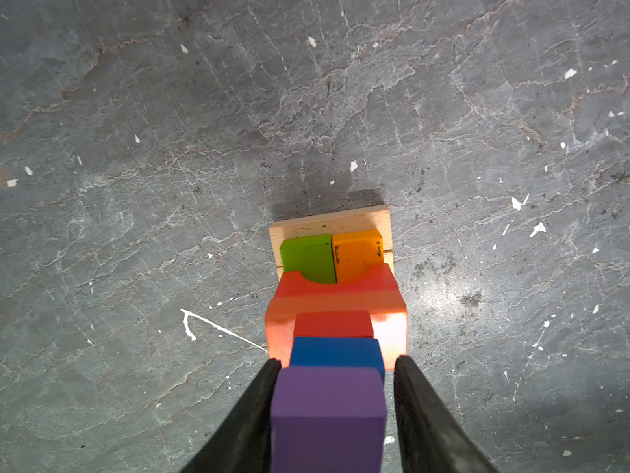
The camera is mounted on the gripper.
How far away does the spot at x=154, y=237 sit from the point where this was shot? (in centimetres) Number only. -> 18.8
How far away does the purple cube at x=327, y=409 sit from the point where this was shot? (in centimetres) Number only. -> 6.7
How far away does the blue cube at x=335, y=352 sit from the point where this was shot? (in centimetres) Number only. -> 8.6
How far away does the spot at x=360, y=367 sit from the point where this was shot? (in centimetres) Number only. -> 8.1
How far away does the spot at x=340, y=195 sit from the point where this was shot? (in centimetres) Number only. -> 17.1
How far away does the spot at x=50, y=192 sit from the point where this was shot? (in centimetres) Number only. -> 18.5
